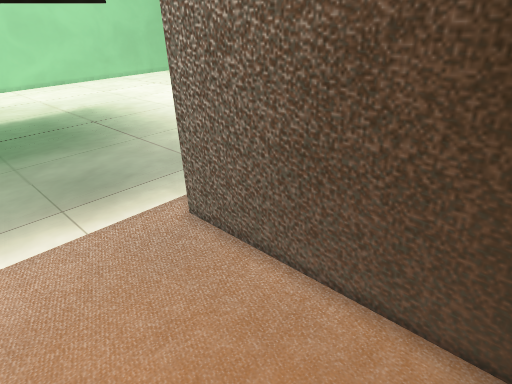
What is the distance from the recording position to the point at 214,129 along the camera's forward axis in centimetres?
73.6

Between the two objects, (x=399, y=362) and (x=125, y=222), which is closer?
(x=399, y=362)

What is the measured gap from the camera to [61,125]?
1923 mm

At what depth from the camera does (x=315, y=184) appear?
0.59 m

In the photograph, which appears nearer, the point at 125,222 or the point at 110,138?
the point at 125,222

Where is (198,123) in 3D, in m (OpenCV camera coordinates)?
(-0.124, -0.148, 0.769)

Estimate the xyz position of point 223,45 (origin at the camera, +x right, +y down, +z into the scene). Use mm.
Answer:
(-58, -261, 634)

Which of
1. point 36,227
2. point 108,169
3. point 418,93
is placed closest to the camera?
point 418,93

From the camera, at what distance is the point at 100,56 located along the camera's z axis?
358.2 centimetres

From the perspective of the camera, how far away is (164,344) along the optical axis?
1.801ft

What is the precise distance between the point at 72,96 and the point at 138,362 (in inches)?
108.69

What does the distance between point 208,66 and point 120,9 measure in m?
3.56

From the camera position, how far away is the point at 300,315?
0.59 meters

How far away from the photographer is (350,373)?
0.49 m

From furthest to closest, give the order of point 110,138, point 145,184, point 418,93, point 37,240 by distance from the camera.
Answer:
point 110,138
point 145,184
point 37,240
point 418,93

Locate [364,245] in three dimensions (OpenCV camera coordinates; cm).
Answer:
(17.1, 8.4, 55.9)

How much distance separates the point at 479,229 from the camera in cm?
42.7

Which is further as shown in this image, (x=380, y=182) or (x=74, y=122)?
(x=74, y=122)

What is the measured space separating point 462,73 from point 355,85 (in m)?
0.13

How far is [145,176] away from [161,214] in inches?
12.83

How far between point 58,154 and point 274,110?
47.80 inches

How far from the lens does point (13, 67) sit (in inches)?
122.20

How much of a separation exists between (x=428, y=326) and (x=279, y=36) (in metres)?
0.49
